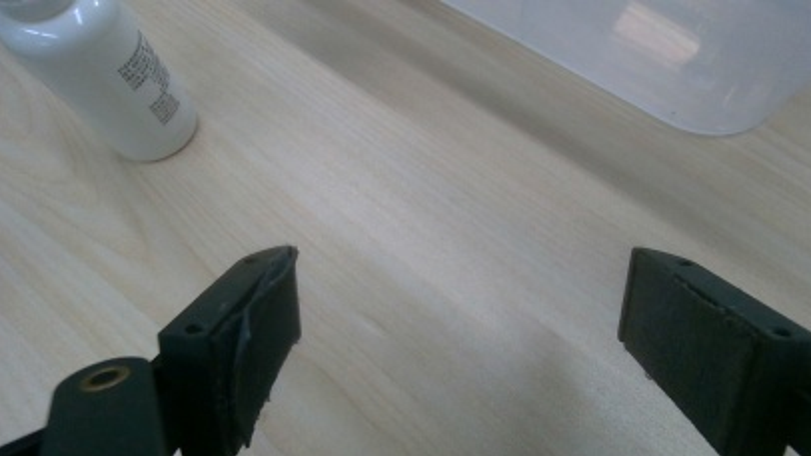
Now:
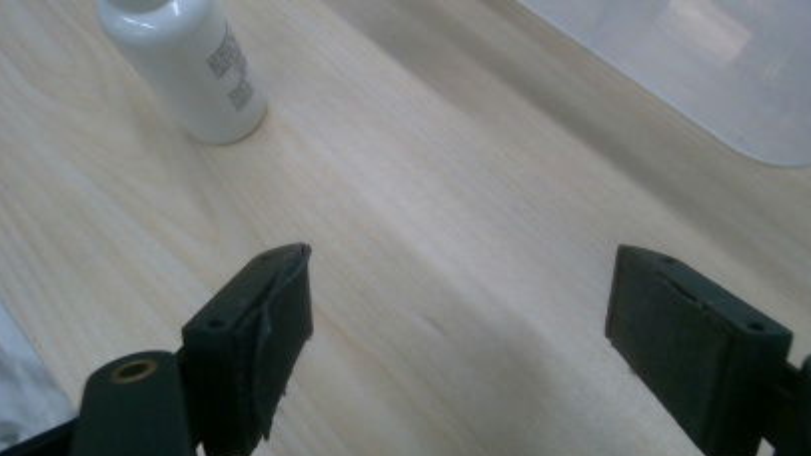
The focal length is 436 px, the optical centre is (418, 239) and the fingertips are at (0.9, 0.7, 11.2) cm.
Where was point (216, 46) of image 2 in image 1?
[128, 56]
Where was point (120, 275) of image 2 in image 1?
[44, 301]
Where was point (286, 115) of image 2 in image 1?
[218, 127]
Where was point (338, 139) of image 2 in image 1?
[271, 146]
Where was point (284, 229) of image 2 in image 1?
[218, 239]
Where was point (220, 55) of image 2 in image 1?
[134, 65]
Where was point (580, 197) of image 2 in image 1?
[518, 181]
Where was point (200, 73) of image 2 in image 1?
[113, 83]
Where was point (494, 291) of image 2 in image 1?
[436, 283]
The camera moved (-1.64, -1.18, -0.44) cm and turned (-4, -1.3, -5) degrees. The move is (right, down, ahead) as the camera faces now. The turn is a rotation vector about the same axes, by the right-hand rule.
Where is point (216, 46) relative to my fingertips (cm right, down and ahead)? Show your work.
In image 1: (128, 56)
Lens distortion: small
Corrected for the turn = (128, 56) rotated by (4, 1.3, 5) degrees = (151, -3)
Shift in x = 151 - 216 = -65 px
Pixels from centre = 151 - 418 = -267 px
Depth = (focal length × move right - pixels from centre × move ahead) / shift = (436 × (-1.64) - (-267) × (-0.44)) / (-65) = (-715.04 - 117.48) / (-65) = -832.52 / (-65) = 12.8 cm
Right of the camera = (x - centre x) × depth / focal length = (216 - 418) × 12.8 / 436 = -5.9 cm
Down from the camera = (y - centre y) × depth / focal length = (46 - 239) × 12.8 / 436 = -5.7 cm
Offset = (right, down, depth) - fingertips = (-5.9, -5.7, 12.8) - (0.9, 0.7, 11.2) = (-6.8, -6.4, 1.6) cm
Between the fingers? no
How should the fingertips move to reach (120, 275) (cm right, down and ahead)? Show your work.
In image 1: (44, 301)
Lens distortion: small
Corrected for the turn = (44, 301) rotated by (4, 1.3, 5) degrees = (60, 238)
Shift in x = 60 - 120 = -60 px
Pixels from centre = 60 - 418 = -358 px
Depth = (focal length × move right - pixels from centre × move ahead) / shift = (436 × (-1.64) - (-358) × (-0.44)) / (-60) = (-715.04 - 157.52) / (-60) = -872.56 / (-60) = 14.5 cm
Right of the camera = (x - centre x) × depth / focal length = (120 - 418) × 14.5 / 436 = -9.9 cm
Down from the camera = (y - centre y) × depth / focal length = (275 - 239) × 14.5 / 436 = 1.2 cm
Offset = (right, down, depth) - fingertips = (-9.9, 1.2, 14.5) - (0.9, 0.7, 11.2) = (-10.8, 0.5, 3.3) cm
Between the fingers? no
